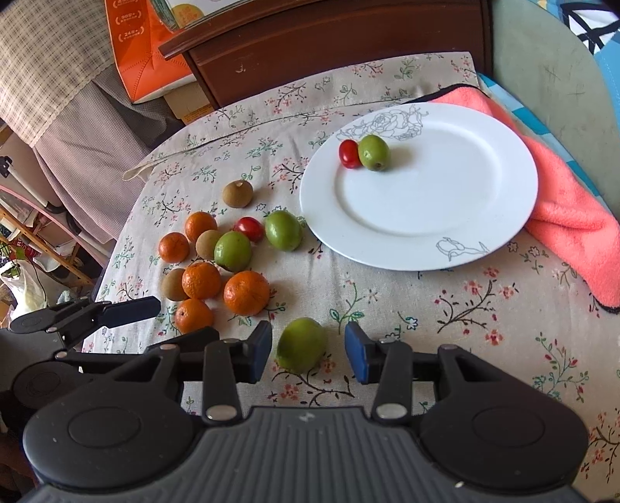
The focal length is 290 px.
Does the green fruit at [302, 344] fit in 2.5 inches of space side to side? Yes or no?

yes

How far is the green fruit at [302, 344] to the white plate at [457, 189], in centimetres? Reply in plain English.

In the real scene, the green fruit at [302, 344] and the white plate at [457, 189] are separated by 16.3 centimetres, point to point.

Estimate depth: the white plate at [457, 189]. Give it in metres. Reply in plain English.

Along the camera's viewing axis, the white plate at [457, 189] is 0.198 metres out.

